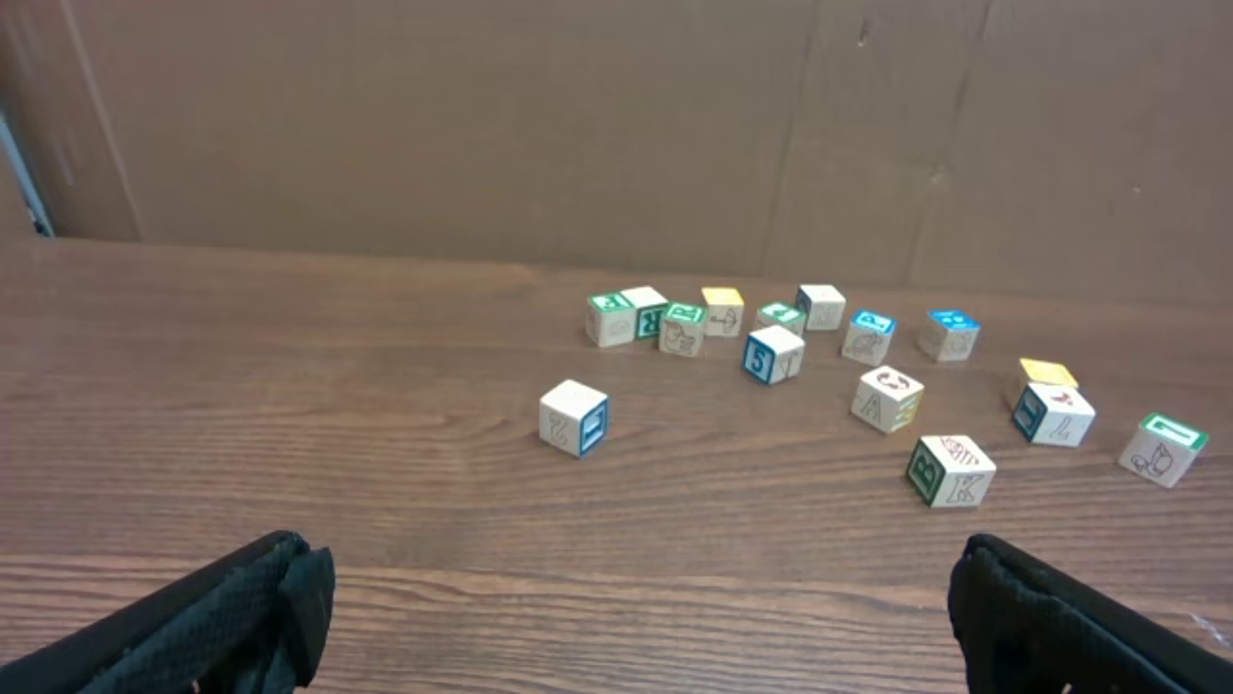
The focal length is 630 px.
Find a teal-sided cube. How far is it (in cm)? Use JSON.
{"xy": [648, 301], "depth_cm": 48.9}
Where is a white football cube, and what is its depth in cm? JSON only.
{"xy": [1054, 415], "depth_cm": 40.2}
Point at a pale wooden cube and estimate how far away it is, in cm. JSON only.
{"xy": [952, 469], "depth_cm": 34.2}
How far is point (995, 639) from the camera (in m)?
0.076
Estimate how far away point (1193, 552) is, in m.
0.338
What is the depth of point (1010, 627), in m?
0.073
